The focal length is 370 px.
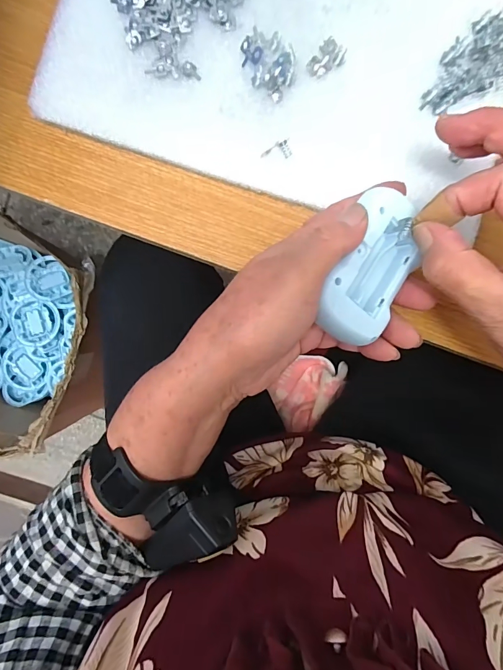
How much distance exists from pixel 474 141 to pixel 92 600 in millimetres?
350

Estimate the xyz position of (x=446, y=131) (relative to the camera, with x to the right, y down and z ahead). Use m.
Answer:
(0.101, -0.106, 0.206)

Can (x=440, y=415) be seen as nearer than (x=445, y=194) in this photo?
No

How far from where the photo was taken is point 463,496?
536mm

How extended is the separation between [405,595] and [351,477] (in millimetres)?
118

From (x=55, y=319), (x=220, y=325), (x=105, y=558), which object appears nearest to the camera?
(x=220, y=325)

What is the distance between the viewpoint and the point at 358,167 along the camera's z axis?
0.852 ft

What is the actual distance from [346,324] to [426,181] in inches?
5.01

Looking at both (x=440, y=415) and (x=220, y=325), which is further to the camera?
(x=440, y=415)

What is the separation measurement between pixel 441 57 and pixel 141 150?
0.681 feet

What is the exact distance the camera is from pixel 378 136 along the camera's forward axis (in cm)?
26.0

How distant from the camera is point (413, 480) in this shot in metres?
0.328

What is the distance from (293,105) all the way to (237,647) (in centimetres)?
31.4

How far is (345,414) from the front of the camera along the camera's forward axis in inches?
24.68

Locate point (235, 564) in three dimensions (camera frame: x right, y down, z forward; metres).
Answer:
(-0.010, 0.137, 0.213)

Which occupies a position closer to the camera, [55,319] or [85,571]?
[85,571]

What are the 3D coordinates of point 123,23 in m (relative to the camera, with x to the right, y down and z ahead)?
(-0.085, -0.204, 0.242)

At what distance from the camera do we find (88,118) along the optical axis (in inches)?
9.55

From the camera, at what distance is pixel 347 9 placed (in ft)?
0.849

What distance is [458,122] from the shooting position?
0.201m

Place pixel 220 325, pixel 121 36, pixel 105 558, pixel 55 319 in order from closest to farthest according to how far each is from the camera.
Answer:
1. pixel 220 325
2. pixel 105 558
3. pixel 121 36
4. pixel 55 319

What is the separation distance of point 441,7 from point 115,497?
38.0 cm

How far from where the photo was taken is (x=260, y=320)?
0.589 feet
